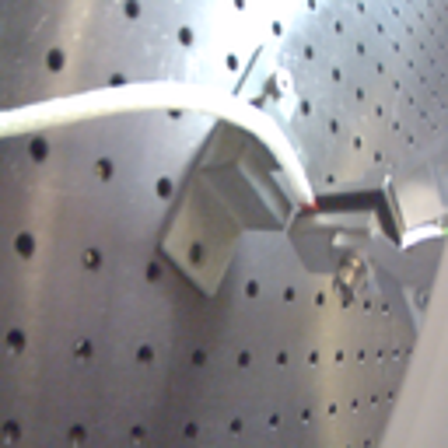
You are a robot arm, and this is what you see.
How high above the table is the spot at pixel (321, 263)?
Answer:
Around 1.7 in.
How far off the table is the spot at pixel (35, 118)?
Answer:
Around 0.6 in.
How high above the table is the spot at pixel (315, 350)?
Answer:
Around 0.0 in.
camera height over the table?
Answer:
Around 5.1 in.
